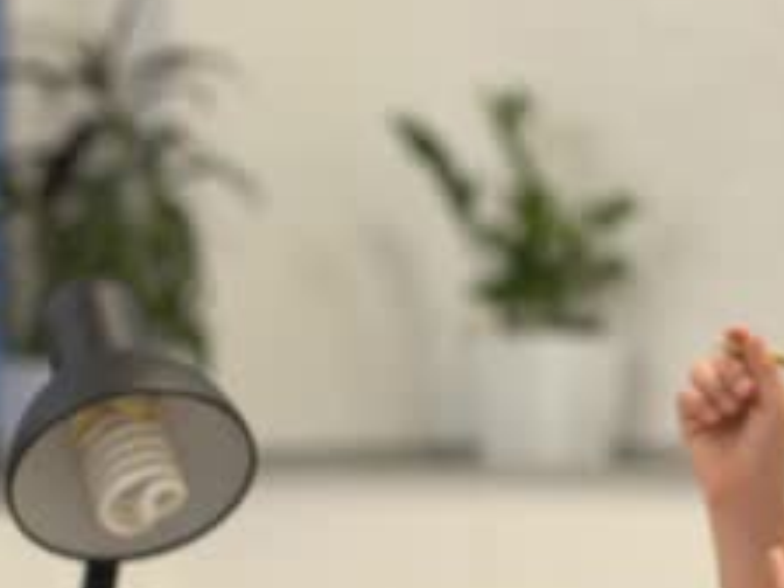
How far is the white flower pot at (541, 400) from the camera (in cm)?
368.8
